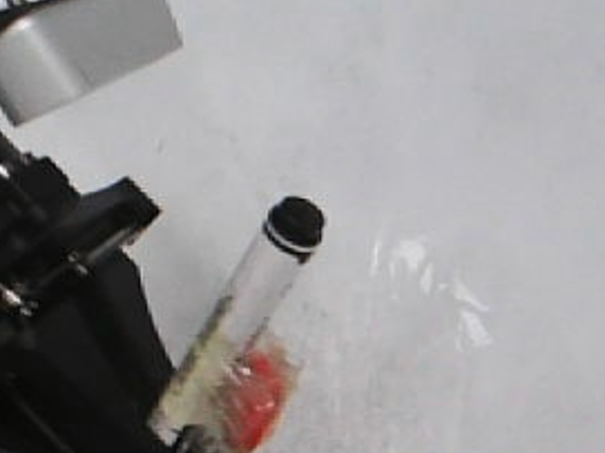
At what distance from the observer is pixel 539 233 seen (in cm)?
38.7

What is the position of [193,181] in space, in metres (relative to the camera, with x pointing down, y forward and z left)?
(-0.020, 0.499, 0.050)

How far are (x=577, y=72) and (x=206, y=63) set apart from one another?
18.8 cm

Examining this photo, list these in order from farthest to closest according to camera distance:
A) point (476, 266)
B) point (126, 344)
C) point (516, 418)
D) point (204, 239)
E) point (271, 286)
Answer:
point (204, 239) > point (476, 266) > point (516, 418) > point (126, 344) > point (271, 286)

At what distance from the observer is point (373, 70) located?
0.459 metres

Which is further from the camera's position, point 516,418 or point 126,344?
point 516,418

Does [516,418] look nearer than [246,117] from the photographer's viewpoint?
Yes

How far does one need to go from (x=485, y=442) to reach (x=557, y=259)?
6.8 centimetres

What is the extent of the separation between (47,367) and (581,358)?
6.89 inches

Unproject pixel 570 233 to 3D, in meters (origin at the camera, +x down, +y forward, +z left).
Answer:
(0.002, 0.380, -0.093)

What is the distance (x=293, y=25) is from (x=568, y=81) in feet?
0.464

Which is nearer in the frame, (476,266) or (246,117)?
(476,266)

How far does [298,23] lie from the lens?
494mm

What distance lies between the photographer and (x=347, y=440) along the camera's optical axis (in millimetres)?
403

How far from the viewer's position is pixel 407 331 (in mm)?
405

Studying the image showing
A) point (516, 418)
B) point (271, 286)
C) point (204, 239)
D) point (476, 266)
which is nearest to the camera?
point (271, 286)

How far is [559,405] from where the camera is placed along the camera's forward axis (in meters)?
0.361

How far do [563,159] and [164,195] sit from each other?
7.64 inches

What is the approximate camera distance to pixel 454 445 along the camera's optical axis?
37.8 centimetres

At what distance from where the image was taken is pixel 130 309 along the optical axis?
32.4cm

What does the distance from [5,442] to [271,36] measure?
25.2cm

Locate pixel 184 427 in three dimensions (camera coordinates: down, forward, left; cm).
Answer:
(5.9, 31.6, 3.5)

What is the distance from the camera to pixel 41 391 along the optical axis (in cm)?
30.0
